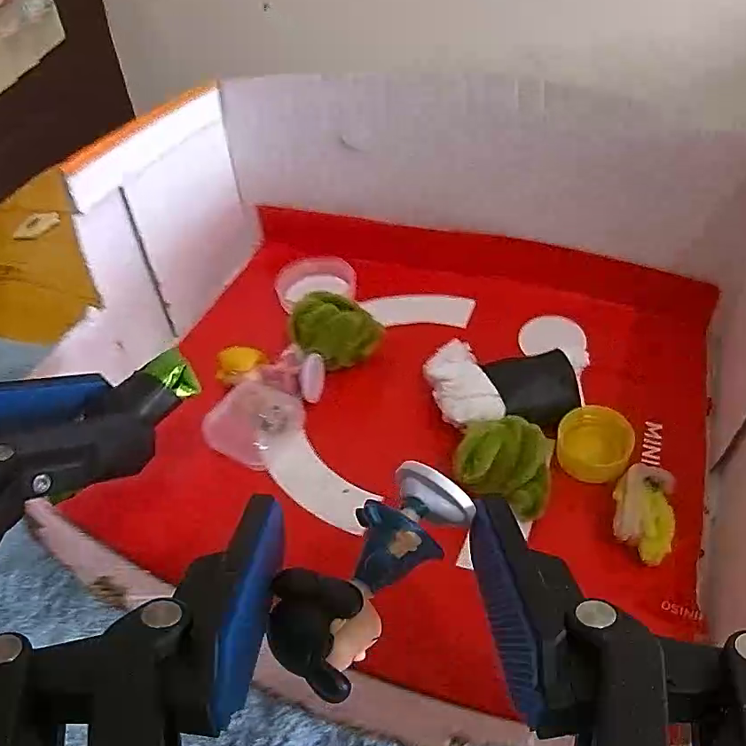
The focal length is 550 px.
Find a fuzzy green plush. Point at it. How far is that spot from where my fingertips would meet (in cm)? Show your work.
Where the fingertips would meet: pixel (378, 521), depth ~ 12.9 cm
Fuzzy green plush: pixel (331, 325), depth ~ 23.5 cm
Ahead = object depth - fingertip depth = 23.5 - 12.9 = 10.6 cm
Right of the fingertips ~ -1.9 cm
Down from the fingertips ~ -5.6 cm
Distance = sqrt(ahead**2 + right**2 + down**2) = sqrt(10.6**2 + (-1.9)**2 + (-5.6)**2) = 12.1 cm
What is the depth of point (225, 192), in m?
0.293
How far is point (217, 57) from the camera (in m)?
1.249
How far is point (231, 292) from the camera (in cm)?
29.9
